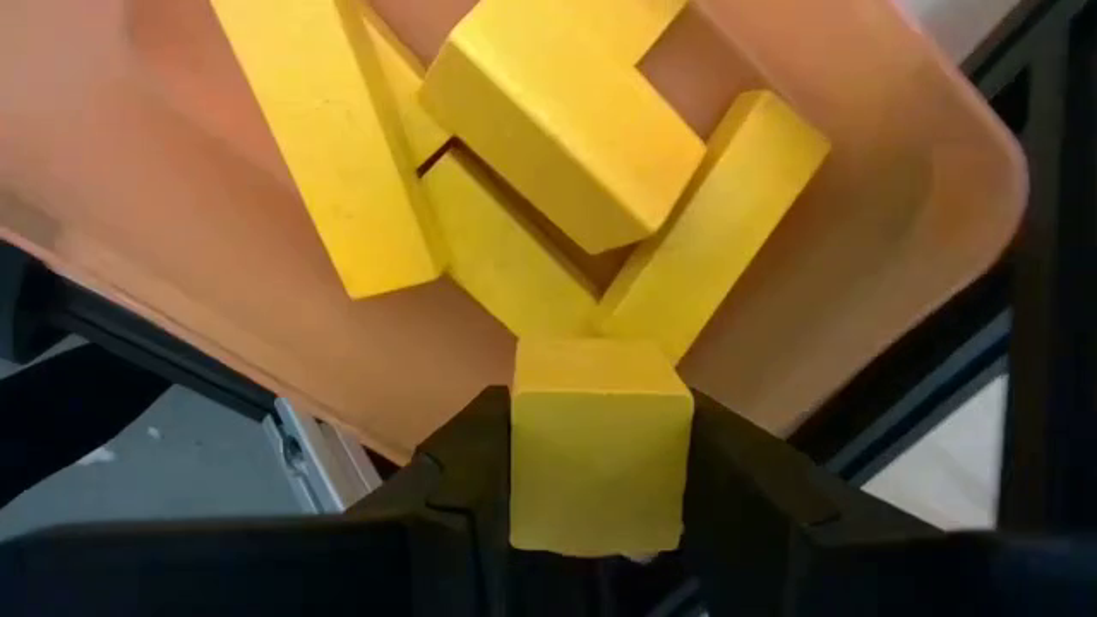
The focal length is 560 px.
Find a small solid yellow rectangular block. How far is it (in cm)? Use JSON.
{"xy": [302, 45], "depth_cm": 12.3}
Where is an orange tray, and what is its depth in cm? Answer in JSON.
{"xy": [149, 203], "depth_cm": 16.3}
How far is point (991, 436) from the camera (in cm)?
19.9
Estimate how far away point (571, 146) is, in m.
0.120
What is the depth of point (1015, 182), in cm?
10.7
